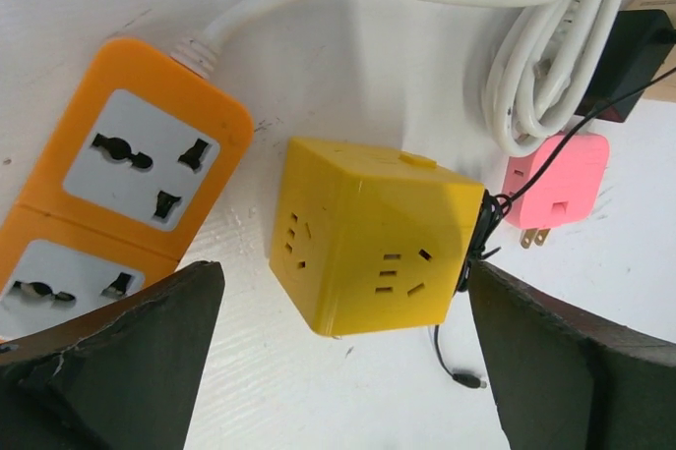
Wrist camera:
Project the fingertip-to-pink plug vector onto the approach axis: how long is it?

Around 8.0 cm to go.

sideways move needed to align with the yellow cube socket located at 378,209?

Estimate: 1.0 cm to the right.

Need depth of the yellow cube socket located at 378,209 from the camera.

I'd estimate 13.2 cm.

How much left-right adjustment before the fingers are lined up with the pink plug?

For the pink plug: 11.9 cm to the right.

